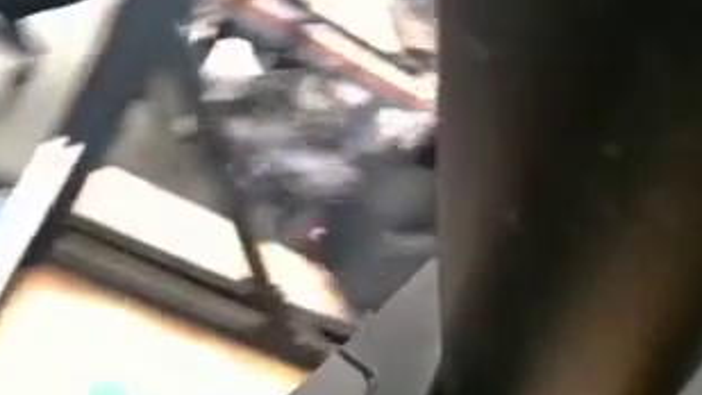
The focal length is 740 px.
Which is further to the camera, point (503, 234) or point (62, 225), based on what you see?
point (62, 225)

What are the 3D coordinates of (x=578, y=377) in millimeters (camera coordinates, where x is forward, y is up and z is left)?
(64, -16, -20)

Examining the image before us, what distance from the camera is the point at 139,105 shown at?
57.7 centimetres

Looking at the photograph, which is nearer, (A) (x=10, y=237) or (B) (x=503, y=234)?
(B) (x=503, y=234)

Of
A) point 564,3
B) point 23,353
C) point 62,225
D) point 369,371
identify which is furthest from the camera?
point 62,225

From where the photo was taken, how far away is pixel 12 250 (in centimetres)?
55.5

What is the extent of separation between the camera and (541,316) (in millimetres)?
60

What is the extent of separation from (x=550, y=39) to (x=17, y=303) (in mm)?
605

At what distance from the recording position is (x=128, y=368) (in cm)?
58.5

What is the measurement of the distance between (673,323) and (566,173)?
0.02 metres

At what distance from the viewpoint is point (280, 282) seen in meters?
0.67

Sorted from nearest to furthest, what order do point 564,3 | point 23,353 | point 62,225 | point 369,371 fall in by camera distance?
1. point 564,3
2. point 369,371
3. point 23,353
4. point 62,225

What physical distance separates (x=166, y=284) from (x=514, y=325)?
626mm

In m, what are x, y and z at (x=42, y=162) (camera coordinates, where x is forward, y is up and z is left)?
(0.576, 0.027, 0.224)

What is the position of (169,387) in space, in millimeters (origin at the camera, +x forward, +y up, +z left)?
(590, -144, 135)

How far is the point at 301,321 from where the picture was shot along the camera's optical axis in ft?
2.31

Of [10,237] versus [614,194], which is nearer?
[614,194]

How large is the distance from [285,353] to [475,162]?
0.65 metres

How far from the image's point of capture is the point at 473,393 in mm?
74

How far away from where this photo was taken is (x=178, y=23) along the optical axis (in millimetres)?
549

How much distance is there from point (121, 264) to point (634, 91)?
2.131 ft

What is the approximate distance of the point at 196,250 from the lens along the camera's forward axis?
0.72m

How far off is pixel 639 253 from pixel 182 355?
1.996ft
